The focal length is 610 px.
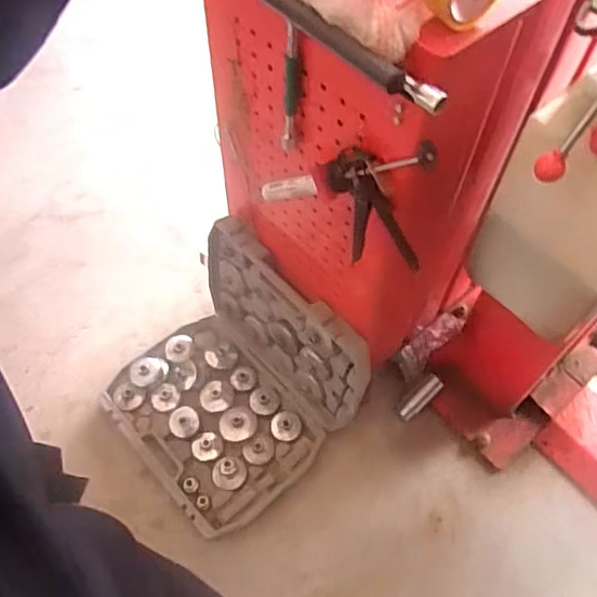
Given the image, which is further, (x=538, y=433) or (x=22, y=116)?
(x=22, y=116)

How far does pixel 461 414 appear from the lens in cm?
148.8

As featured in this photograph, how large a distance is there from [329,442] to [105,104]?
1.49m

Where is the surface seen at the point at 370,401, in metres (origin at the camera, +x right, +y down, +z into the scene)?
(0.179, 0.257, 1.514)

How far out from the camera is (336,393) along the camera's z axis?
1.36m

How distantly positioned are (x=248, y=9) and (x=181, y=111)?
4.581ft

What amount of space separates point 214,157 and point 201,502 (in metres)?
1.27

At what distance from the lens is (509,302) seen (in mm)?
892

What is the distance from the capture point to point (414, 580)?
1309 mm

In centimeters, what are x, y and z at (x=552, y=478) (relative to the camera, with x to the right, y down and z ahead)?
(60.0, 42.6, 143.7)

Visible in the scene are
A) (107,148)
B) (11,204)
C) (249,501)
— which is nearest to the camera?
(249,501)

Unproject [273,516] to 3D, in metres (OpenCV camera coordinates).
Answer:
(-0.058, 0.495, 1.379)

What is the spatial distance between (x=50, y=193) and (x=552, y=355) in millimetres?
1508

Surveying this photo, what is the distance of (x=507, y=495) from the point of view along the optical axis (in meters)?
1.42

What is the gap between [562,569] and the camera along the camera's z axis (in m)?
1.32

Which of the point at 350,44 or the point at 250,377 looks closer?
the point at 350,44

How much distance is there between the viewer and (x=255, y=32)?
2.900ft

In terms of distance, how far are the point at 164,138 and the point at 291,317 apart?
1248 mm

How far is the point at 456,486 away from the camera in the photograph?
4.677 feet

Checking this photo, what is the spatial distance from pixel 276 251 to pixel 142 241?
631 mm

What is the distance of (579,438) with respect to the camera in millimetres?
1455

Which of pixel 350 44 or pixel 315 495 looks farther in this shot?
pixel 315 495

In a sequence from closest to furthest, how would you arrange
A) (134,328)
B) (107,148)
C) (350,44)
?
1. (350,44)
2. (134,328)
3. (107,148)
